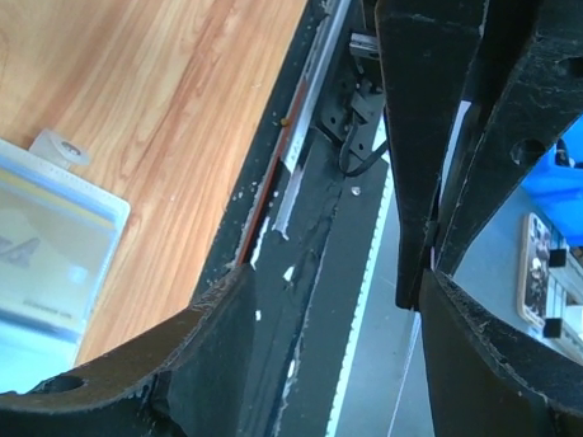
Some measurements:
hey which is further back, pixel x=376, y=314 or pixel x=146, y=187 Answer: pixel x=376, y=314
Are the camera and pixel x=139, y=163 separated by more than 190 millimetres? Answer: yep
What is the depth separation between pixel x=437, y=131 and pixel x=398, y=418, the farther of the two? Answer: about 358 millimetres
For this image, determine the depth of pixel x=494, y=97. Answer: about 128 millimetres
Say the depth of pixel x=391, y=234. Answer: about 521 millimetres
distance pixel x=494, y=97 and pixel x=391, y=234 Answer: about 398 millimetres
